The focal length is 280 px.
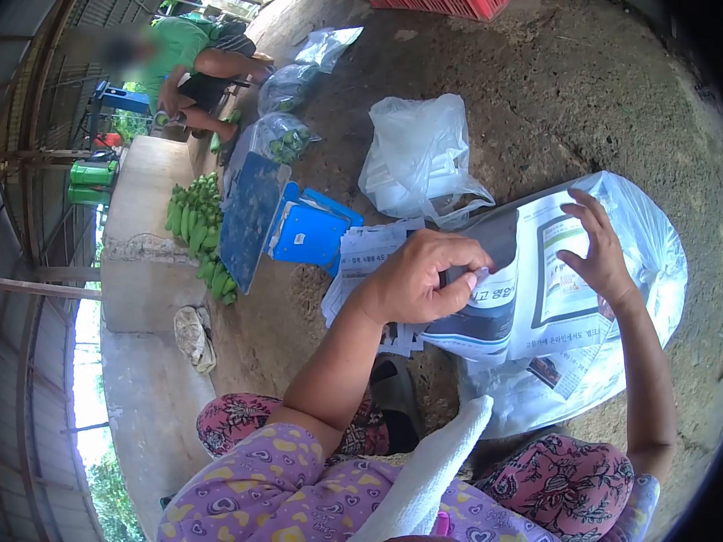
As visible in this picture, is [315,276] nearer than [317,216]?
No

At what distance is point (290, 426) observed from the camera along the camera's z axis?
0.27 meters

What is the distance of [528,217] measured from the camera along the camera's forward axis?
32.8cm

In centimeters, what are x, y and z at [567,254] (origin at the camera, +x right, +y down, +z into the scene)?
(27.9, -2.2, 29.6)

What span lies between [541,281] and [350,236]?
0.50 metres

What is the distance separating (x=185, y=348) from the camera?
1.48 m

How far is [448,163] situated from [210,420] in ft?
2.14

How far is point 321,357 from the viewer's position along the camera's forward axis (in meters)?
0.29

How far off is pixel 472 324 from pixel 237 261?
0.54 m

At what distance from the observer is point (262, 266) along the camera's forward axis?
100.8 cm

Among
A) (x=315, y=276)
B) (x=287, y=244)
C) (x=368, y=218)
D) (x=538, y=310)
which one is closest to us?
(x=538, y=310)

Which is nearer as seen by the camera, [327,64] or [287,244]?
[287,244]

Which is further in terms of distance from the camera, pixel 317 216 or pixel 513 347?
pixel 317 216

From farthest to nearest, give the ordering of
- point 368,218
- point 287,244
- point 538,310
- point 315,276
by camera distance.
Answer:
point 315,276, point 368,218, point 287,244, point 538,310

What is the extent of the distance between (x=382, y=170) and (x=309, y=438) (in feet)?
1.91

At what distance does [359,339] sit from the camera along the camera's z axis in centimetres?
26.6

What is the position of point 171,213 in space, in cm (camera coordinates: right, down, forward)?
(-94.0, -29.6, 113.3)

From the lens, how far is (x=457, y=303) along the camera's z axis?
209 mm

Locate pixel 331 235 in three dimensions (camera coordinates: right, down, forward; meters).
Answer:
(-0.079, -0.093, 0.719)

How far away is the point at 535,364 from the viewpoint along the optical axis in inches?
15.99

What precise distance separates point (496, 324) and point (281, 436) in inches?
10.43

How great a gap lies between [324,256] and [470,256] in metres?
0.57

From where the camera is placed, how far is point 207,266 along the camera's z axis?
1.25m
